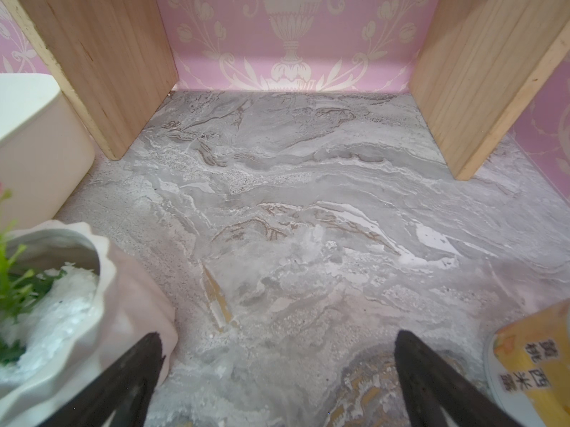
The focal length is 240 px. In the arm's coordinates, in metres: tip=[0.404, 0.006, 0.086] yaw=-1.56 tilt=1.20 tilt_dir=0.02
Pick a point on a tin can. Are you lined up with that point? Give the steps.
Tin can: at (551, 354)
Spot straight below the gripper: (278, 381)
Error right in the image ≈ 0.130 m
Error up in the image ≈ 0.003 m
Image right, in the arm's axes = (cos(yaw), sin(yaw)) = (cos(-1.56), sin(-1.56)) = (0.011, -1.000)
Image up, in the arm's axes = (-sin(yaw), cos(yaw)) = (1.000, 0.011)
Move = error right × image right + error up × image up = 0.130 × (0.011, -1.000) + 0.003 × (1.000, 0.011) = (0.004, -0.130) m
Target = tip + move = (0.404, 0.006) + (0.004, -0.130) = (0.408, -0.124) m
Distance to move = √(0.004² + (-0.130)²) = 0.130 m
Lined up (within 0.02 m)? 0.130 ≥ 0.02, so no
